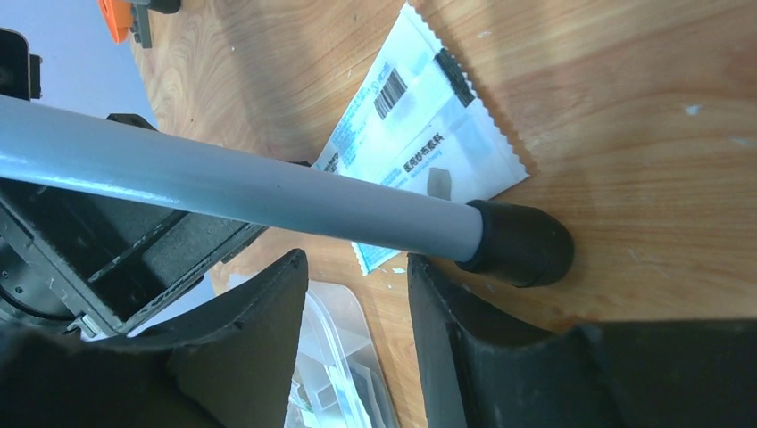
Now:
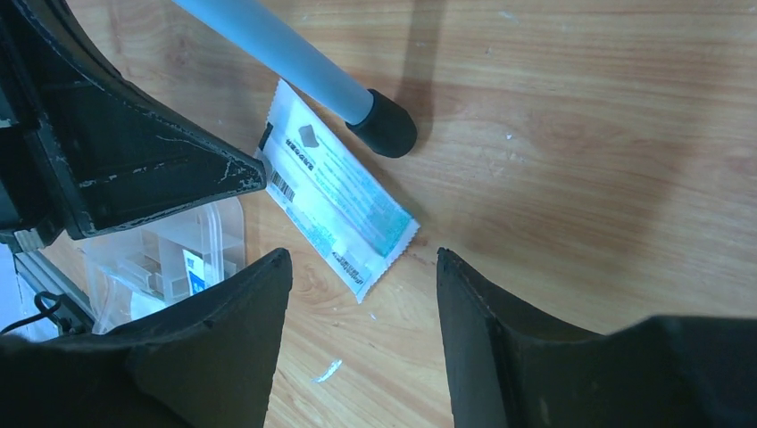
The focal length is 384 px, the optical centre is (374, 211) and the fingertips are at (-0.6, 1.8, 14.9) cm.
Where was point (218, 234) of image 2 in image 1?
[334, 336]
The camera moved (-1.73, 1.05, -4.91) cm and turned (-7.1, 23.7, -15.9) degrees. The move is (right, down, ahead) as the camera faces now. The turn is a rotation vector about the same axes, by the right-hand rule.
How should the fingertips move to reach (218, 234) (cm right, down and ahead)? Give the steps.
Same point in image 1: (334, 336)
Lens distortion: small
Without the rotation = (334, 336) rotated by (7.1, -23.7, 15.9) degrees = (129, 259)
Disparity in x = 129 - 218 = -89 px
Pixels from centre = 129 - 374 = -245 px
Depth = (focal length * move right - pixels from centre * move ahead) / disparity = (384 * (-1.73) - (-245) * (-4.91)) / (-89) = (-664.32 - 1202.95) / (-89) = -1867.27 / (-89) = 21.0 cm
Right of the camera = (x - centre x) * depth / focal length = (218 - 374) * 21.0 / 384 = -8.5 cm
Down from the camera = (y - centre y) * depth / focal length = (234 - 211) * 21.0 / 384 = 1.3 cm
From the fingertips = (right, down, depth) - fingertips = (-8.5, 1.3, 21.0) - (-0.6, 1.8, 14.9) = (-7.9, -0.5, 6.1) cm
Between the fingers? no
